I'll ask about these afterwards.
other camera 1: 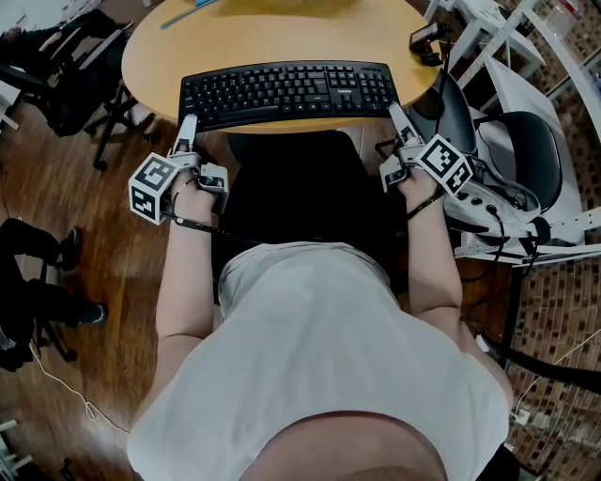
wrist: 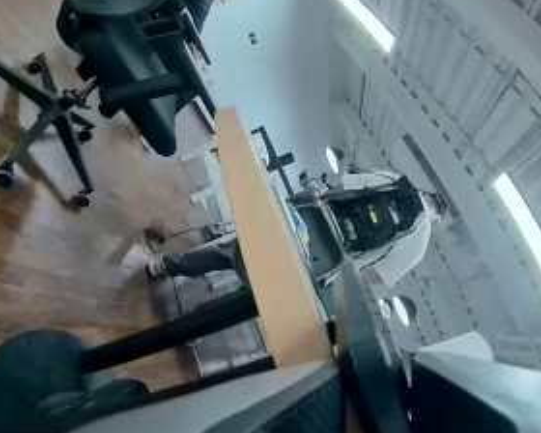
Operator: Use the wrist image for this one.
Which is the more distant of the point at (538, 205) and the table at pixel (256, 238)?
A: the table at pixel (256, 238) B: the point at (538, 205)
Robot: B: the point at (538, 205)
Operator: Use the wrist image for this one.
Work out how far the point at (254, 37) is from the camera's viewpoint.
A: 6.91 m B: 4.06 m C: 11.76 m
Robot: B: 4.06 m
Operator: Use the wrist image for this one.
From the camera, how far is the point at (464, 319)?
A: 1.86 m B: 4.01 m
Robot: B: 4.01 m
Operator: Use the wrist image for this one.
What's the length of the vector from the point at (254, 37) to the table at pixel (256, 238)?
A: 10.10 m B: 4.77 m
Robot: B: 4.77 m
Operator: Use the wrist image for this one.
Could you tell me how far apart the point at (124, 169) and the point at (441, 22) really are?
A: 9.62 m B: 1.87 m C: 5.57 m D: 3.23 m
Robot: D: 3.23 m
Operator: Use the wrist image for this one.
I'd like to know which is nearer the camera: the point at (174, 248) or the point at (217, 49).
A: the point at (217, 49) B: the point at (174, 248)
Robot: B: the point at (174, 248)
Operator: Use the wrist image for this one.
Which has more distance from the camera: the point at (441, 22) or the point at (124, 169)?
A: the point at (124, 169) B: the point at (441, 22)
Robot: B: the point at (441, 22)
